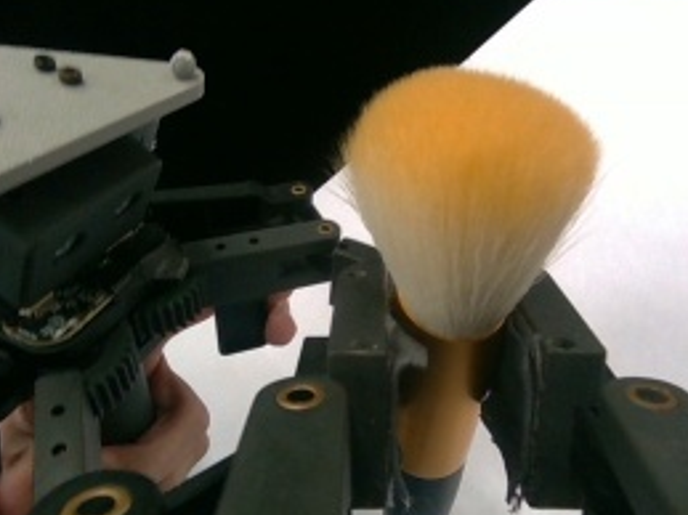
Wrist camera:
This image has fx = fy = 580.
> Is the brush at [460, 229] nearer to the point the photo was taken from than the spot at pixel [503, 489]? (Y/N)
Y
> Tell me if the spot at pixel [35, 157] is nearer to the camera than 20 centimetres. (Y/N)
Y
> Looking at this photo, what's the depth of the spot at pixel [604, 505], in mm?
68 millimetres
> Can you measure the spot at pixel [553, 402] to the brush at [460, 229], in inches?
1.0 inches
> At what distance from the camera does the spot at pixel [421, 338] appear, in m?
0.086 metres
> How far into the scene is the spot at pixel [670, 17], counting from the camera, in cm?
39.0 centimetres
